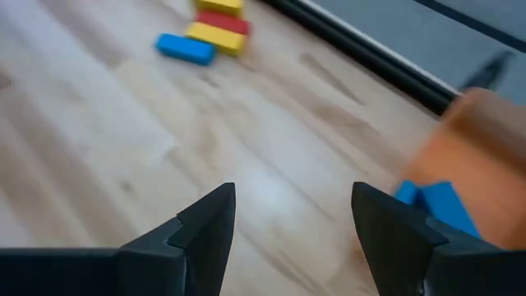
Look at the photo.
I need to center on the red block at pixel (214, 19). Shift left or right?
left
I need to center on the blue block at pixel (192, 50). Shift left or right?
left
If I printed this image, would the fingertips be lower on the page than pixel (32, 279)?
no
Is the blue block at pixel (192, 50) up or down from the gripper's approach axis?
up
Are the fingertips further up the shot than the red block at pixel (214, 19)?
no
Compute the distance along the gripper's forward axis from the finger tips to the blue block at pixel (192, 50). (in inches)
10.4 inches
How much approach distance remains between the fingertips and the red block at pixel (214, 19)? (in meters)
0.303 meters
